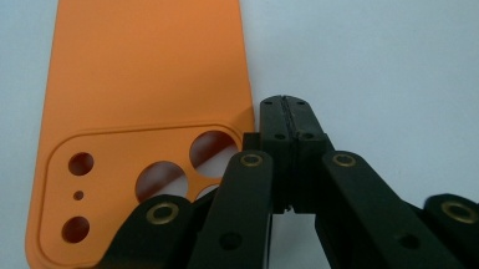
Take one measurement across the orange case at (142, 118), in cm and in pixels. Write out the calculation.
Actual span: about 7.5 cm
Edge pixels: (42, 118), (253, 118)
Span in the image = 253 - 42 = 211 px
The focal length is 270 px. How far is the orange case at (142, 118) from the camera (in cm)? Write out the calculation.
Distance from the camera = focal length * actual span / span in the image = 270 * 7.5 / 211 = 9.6 cm
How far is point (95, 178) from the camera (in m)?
0.092
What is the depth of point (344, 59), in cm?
13.5
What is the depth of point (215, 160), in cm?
10.9
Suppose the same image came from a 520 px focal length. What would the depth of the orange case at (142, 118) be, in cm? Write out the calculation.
Distance from the camera = focal length * actual span / span in the image = 520 * 7.5 / 211 = 18.5 cm
